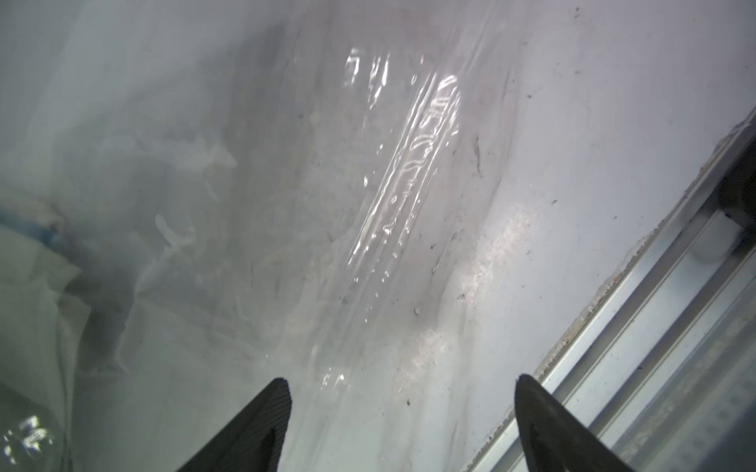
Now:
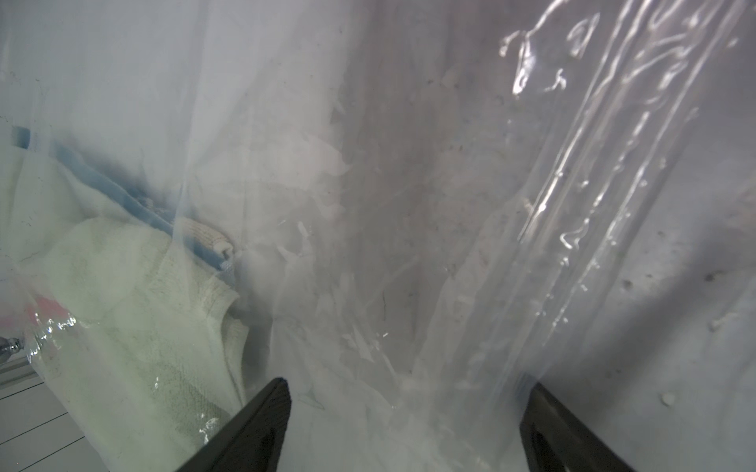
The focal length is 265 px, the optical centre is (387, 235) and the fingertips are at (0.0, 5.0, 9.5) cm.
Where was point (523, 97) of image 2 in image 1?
[357, 143]
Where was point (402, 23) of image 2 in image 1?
[283, 73]
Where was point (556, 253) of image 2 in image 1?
[381, 236]
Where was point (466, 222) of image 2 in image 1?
[325, 215]
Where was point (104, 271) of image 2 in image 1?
out of view
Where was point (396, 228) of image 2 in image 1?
[271, 218]
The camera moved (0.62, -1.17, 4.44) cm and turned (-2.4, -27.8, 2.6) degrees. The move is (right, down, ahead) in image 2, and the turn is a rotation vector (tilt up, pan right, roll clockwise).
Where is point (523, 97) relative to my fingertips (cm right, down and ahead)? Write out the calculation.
Same point in image 1: (357, 143)
Lens distortion: small
Corrected for the turn = (357, 143) rotated by (2.4, 27.8, -2.6) degrees = (486, 122)
Shift in x = 486 - 523 = -37 px
Pixels from centre = 486 - 387 = 99 px
Depth = (focal length · move right - pixels from centre · move ahead) / shift = (265 · 0.62 - 99 · 4.44) / (-37) = (164.3 - 439.56) / (-37) = -275.26 / (-37) = 7.4 cm
Right of the camera ≈ 3.8 cm
Down from the camera ≈ -3.6 cm
From the fingertips = (right, down, depth) - fingertips = (3.8, -3.6, 7.4) - (0.0, 5.0, 9.5) = (3.8, -8.6, -2.1) cm
Is that point where the fingertips would close? no
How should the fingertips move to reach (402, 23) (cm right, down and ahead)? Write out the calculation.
Same point in image 1: (283, 73)
Lens distortion: small
Corrected for the turn = (283, 73) rotated by (2.4, 27.8, -2.6) degrees = (409, 71)
Shift in y = 71 - 23 = 48 px
Pixels from centre = 71 - 235 = -164 px
Depth = (focal length · move down - pixels from centre · move ahead) / shift = (265 · (-1.17) - (-164) · 4.44) / 48 = (-310.05 - (-728.16)) / 48 = 418.11 / 48 = 8.7 cm
Right of the camera ≈ 0.5 cm
Down from the camera ≈ -6.6 cm
From the fingertips = (right, down, depth) - fingertips = (0.5, -6.6, 8.7) - (0.0, 5.0, 9.5) = (0.5, -11.6, -0.8) cm
Is that point where the fingertips would close? no
